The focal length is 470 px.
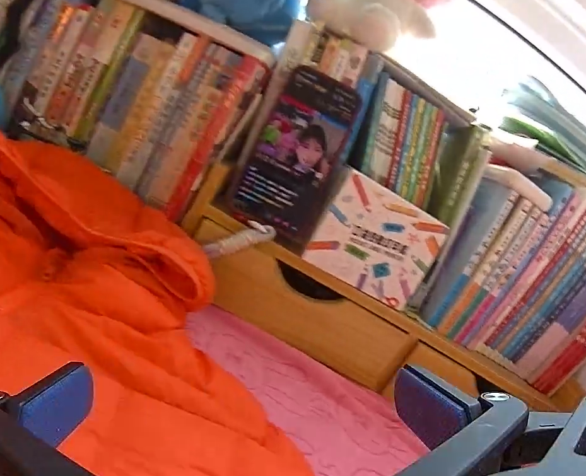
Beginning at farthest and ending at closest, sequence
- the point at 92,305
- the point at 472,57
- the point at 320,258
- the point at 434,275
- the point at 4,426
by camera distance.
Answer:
1. the point at 472,57
2. the point at 434,275
3. the point at 320,258
4. the point at 92,305
5. the point at 4,426

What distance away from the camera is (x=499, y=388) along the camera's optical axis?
1.539 ft

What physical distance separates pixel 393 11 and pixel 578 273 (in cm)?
36.4

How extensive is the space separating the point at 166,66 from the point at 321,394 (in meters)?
0.347

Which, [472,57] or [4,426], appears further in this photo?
[472,57]

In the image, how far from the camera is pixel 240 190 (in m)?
0.432

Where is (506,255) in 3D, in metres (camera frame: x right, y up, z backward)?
(0.224, -0.017, -0.457)

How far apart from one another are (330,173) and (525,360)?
0.326 metres

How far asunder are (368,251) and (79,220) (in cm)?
25.7

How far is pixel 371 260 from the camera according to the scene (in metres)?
0.437

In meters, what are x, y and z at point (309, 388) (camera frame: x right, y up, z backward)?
(0.016, -0.135, -0.412)

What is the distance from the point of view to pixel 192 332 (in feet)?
1.258

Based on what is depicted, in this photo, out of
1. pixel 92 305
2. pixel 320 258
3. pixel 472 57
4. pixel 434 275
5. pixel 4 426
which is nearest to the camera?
pixel 4 426

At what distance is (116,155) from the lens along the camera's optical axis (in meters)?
0.455

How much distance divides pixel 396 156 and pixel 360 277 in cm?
14.1

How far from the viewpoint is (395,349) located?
17.81 inches

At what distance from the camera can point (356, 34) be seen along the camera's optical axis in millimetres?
455

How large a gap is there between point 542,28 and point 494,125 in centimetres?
21.5

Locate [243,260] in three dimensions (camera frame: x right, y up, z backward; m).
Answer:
(-0.045, -0.020, -0.426)

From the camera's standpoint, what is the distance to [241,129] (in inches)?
16.83

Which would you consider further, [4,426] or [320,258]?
[320,258]

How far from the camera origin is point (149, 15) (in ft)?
1.361

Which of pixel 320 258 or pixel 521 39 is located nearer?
pixel 320 258
